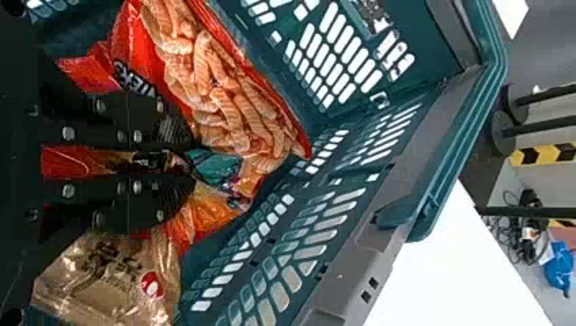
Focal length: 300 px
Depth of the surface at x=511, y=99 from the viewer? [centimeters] Looks like 211.0 centimeters.
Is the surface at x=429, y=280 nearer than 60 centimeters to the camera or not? yes
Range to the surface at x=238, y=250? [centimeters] Maybe 26.7 centimeters.
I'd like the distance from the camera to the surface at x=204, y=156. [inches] Estimated at 8.5 inches.
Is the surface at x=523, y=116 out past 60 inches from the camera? yes
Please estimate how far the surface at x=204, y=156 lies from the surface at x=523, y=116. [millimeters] Estimated: 2661 millimeters.
